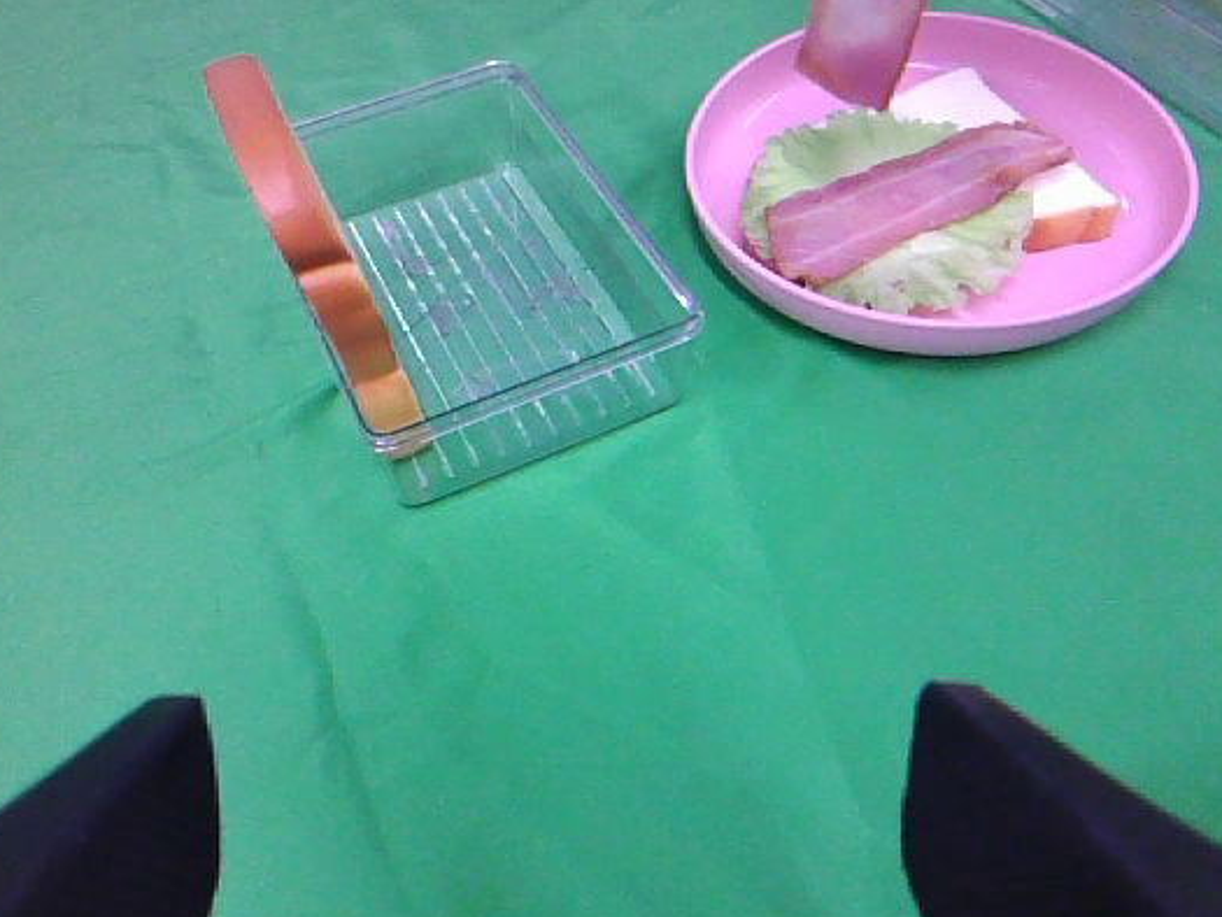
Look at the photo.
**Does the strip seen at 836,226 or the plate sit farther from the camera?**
plate

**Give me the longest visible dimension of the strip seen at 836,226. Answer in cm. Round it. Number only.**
13

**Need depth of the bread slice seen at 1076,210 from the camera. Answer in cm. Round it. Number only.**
48

